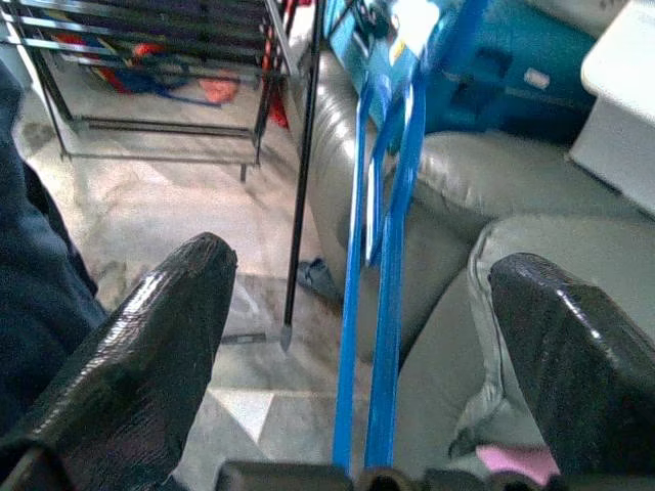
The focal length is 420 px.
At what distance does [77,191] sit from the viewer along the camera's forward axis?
41.90 inches

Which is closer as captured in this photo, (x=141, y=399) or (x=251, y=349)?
(x=141, y=399)

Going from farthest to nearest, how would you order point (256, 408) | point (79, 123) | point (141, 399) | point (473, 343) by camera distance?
point (79, 123) > point (256, 408) > point (473, 343) > point (141, 399)

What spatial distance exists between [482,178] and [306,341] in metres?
0.569

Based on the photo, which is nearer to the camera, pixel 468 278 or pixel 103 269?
pixel 468 278

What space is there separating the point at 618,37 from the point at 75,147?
4.090ft

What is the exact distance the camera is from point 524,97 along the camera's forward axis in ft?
2.147

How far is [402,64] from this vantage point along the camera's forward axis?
67.4 cm

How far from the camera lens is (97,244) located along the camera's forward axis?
976mm

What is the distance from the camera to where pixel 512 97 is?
651 mm

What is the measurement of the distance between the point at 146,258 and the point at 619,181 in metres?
0.936

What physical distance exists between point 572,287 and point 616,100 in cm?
55.7

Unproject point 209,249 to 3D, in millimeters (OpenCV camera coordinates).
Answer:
(-25, 1, 88)

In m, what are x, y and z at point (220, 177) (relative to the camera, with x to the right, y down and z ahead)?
(-0.320, -0.192, 1.229)

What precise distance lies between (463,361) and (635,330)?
0.469 metres

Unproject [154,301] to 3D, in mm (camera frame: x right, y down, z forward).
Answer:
(-29, 10, 68)

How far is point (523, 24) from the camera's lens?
622 millimetres

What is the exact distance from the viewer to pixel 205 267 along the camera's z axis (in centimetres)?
8.1

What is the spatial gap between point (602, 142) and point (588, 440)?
639mm

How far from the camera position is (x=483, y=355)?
45.5cm

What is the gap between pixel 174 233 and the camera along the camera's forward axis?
1048 millimetres

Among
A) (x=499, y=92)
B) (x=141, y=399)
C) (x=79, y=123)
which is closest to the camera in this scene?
(x=141, y=399)
